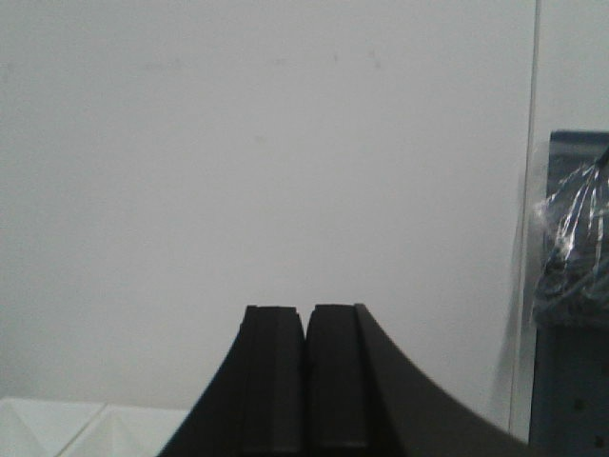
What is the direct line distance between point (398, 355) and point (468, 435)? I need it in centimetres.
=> Roughly 2.5 cm.
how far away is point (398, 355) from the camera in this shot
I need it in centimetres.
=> Roughly 9.0 cm.
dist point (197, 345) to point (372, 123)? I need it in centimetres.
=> Roughly 44.1 cm.
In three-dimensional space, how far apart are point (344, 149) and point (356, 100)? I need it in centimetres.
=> Roughly 7.6 cm.
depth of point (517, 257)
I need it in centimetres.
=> Roughly 70.5 cm.
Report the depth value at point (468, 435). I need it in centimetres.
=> Roughly 6.5 cm.
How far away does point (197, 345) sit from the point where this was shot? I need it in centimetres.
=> Roughly 74.9 cm.
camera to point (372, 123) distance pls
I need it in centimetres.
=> Roughly 71.0 cm.
